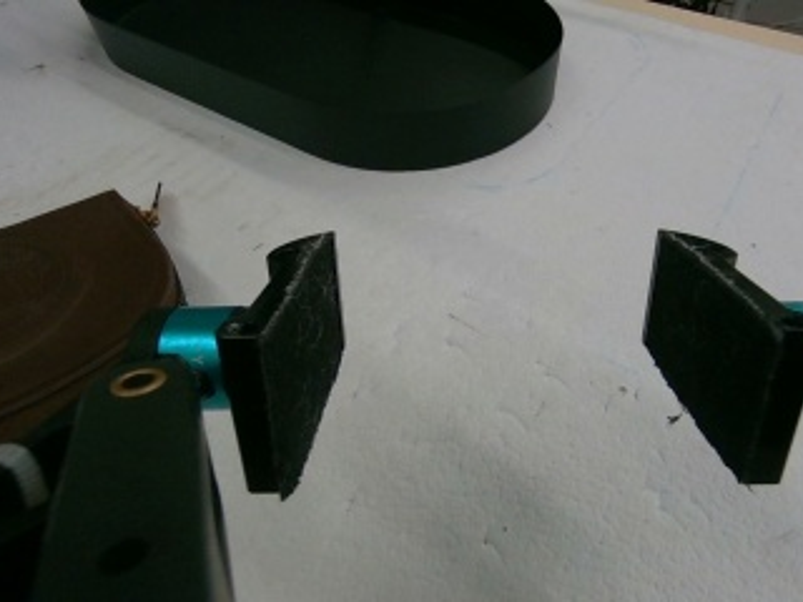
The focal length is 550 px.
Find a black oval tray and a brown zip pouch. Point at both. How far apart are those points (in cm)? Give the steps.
Black oval tray: at (395, 84), depth ≈ 29.2 cm
Brown zip pouch: at (38, 292), depth ≈ 16.5 cm
Gap across the image ≈ 14.9 cm
Depth gap = 29.2 - 16.5 = 12.7 cm
Distance = √(gap across the image² + depth gap²) = √(14.9² + 12.7²) = 19.6 cm
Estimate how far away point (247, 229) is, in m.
0.22
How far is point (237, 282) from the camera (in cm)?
20.2
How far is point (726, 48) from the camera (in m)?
0.31
